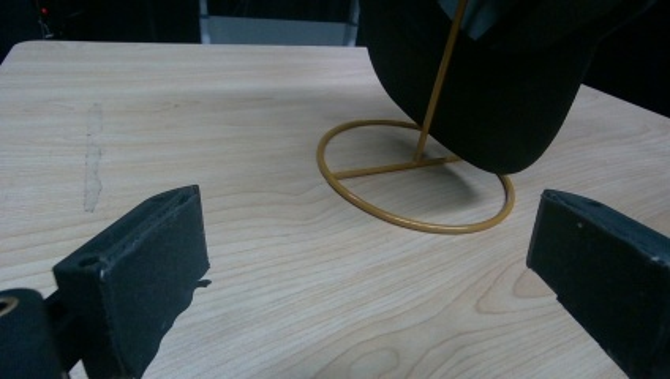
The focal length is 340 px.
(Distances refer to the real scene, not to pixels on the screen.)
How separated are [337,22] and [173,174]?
175.7 centimetres

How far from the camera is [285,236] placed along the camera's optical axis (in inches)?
7.74

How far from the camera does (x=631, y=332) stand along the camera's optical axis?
0.064 metres

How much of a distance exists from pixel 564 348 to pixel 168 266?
0.589ft

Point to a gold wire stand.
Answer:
[417, 163]

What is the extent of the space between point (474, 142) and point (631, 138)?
0.315 m

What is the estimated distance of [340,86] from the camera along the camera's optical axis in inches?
16.19

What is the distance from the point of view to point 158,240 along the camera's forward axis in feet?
0.230

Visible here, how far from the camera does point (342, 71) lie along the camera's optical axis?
1.503ft

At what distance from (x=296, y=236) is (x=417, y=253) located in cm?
7.1

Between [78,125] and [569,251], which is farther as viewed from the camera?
[78,125]

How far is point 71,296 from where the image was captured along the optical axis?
57 millimetres

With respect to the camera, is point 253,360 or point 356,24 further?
point 356,24

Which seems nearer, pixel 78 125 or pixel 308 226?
pixel 308 226

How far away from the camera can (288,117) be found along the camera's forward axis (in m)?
0.322

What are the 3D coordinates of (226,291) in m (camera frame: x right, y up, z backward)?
(-0.051, -0.048, -0.162)

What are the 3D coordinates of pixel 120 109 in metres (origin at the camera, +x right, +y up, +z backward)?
(-0.182, 0.068, -0.290)

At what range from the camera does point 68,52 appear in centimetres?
37.9
